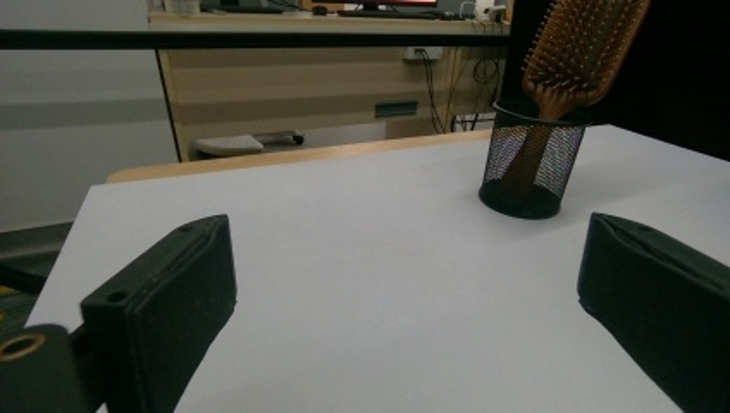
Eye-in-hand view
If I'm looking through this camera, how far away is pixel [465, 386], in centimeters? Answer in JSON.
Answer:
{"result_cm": 20}
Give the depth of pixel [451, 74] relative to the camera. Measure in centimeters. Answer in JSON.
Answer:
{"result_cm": 168}
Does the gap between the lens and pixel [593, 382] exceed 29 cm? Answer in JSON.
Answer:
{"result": false}
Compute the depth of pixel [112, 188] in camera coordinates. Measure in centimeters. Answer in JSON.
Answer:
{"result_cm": 39}
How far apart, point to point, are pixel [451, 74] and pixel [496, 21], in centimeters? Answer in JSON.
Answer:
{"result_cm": 32}
